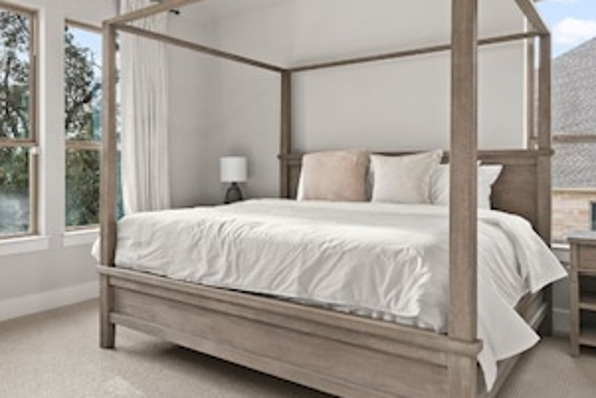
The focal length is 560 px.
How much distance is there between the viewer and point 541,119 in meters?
3.95

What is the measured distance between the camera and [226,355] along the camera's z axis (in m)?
2.71

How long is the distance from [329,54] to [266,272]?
9.69 feet

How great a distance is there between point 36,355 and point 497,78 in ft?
11.9

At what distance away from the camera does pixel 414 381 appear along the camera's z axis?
2209mm

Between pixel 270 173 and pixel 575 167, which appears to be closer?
pixel 575 167

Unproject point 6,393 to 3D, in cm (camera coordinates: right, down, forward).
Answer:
(-140, 93, 253)

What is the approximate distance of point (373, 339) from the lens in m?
2.27

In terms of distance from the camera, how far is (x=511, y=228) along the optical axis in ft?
10.4

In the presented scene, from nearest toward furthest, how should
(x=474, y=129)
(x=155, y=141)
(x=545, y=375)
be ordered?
(x=474, y=129) → (x=545, y=375) → (x=155, y=141)

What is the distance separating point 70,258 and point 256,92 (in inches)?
93.4

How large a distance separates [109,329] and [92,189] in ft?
5.46

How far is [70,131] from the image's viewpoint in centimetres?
426

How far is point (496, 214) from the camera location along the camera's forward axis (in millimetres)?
3434

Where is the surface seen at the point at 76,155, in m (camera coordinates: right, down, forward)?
(-1.82, -0.36, 4.35)

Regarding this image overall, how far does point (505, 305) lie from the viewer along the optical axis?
7.69ft

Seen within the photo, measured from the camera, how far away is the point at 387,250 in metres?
2.29

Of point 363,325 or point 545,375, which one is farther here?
point 545,375

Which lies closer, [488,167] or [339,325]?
[339,325]

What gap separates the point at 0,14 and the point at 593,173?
4.24m

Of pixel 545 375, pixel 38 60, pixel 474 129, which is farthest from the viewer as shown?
pixel 38 60

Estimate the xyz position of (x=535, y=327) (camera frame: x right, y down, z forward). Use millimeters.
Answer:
(1400, 773, 3802)

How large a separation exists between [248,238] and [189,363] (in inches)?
36.9
